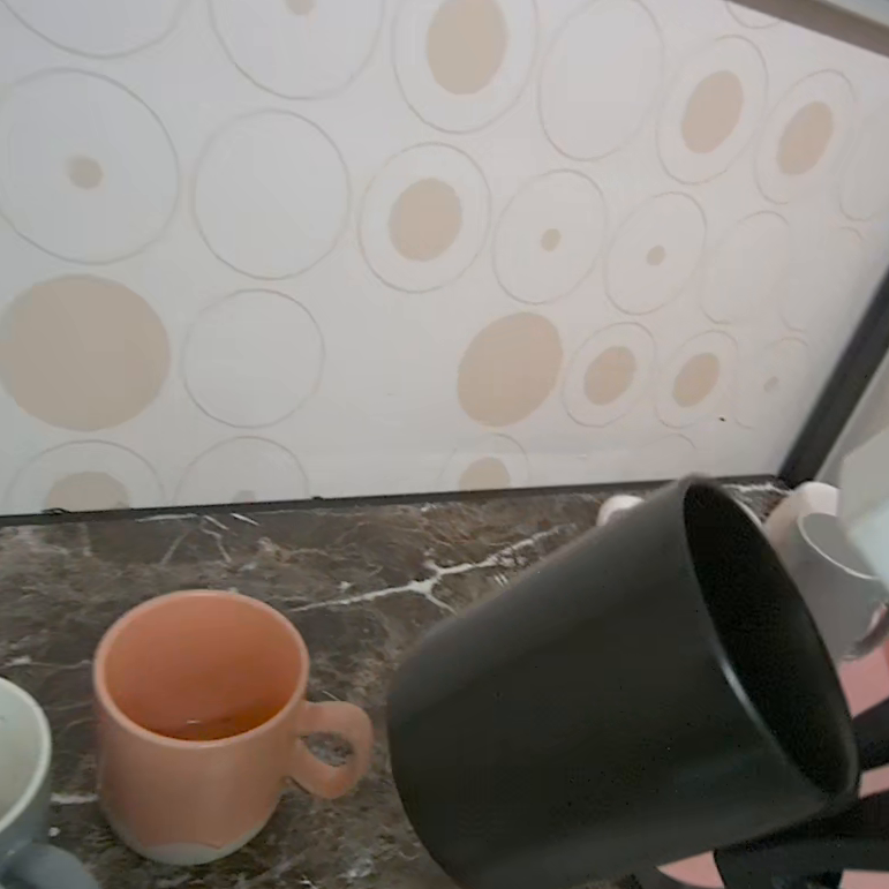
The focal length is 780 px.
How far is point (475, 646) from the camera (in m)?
0.203
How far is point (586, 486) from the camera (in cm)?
79.8
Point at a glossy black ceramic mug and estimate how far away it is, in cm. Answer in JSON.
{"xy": [620, 712], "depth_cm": 17.1}
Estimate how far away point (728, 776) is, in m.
0.166
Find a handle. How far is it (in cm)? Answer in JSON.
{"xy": [336, 716], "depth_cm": 35.7}
